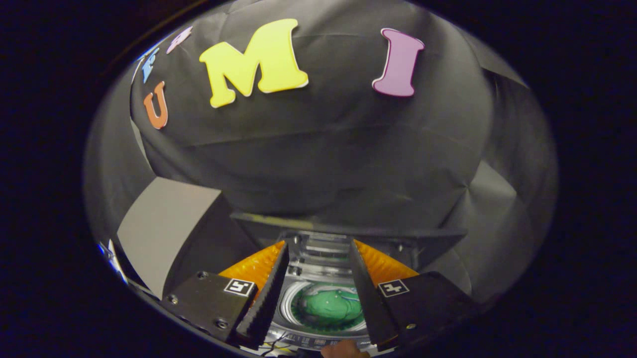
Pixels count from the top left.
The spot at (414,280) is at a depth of 0.064 metres.
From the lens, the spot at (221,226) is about 0.257 metres away.
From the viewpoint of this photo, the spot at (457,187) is 0.448 metres away.
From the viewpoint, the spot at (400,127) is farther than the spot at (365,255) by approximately 0.367 metres.
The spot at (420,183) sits 0.599 metres from the camera.
